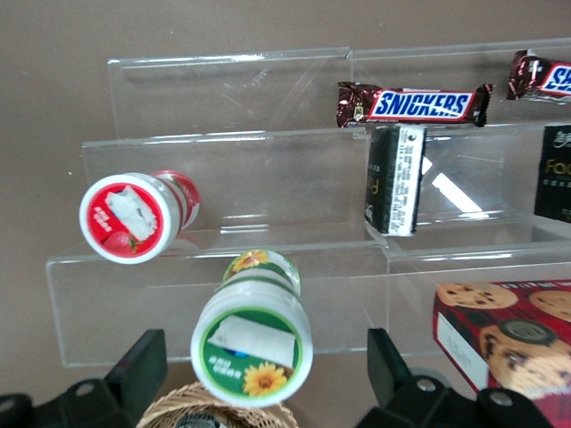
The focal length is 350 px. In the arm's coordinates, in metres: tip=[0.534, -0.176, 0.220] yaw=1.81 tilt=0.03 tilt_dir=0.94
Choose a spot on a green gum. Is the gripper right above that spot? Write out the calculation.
Green gum: at (253, 334)
Where the gripper would land: (268, 332)
Offset right in the image ≈ -0.006 m
Offset up in the image ≈ 0.002 m
Image right, in the arm's axes = (cos(yaw), sin(yaw)) = (cos(1.81), sin(1.81)) = (-0.237, 0.972)
Image up, in the arm's axes = (-sin(yaw), cos(yaw)) = (-0.972, -0.237)
Move = offset right · image right + offset up · image up = -0.006 · (-0.237, 0.972) + 0.002 · (-0.972, -0.237) = (-0.001, -0.006) m
Goal = tip + move = (0.534, -0.176) + (-0.001, -0.006) = (0.533, -0.182) m
Distance to move = √((-0.001)² + (-0.006)²) = 0.006 m
Lined up (within 0.02 m)? 0.006 < 0.02, so yes
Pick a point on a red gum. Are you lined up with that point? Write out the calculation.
Red gum: at (134, 214)
Where the gripper would land: (268, 332)
Offset right in the image ≈ -0.080 m
Offset up in the image ≈ 0.047 m
Image right, in the arm's axes = (cos(yaw), sin(yaw)) = (cos(1.81), sin(1.81)) = (-0.237, 0.972)
Image up, in the arm's axes = (-sin(yaw), cos(yaw)) = (-0.972, -0.237)
Move = offset right · image right + offset up · image up = -0.080 · (-0.237, 0.972) + 0.047 · (-0.972, -0.237) = (-0.027, -0.089) m
Goal = tip + move = (0.534, -0.176) + (-0.027, -0.089) = (0.507, -0.265) m
Distance to move = √((-0.027)² + (-0.089)²) = 0.093 m
Lined up (within 0.02 m)? 0.093 ≥ 0.02, so no
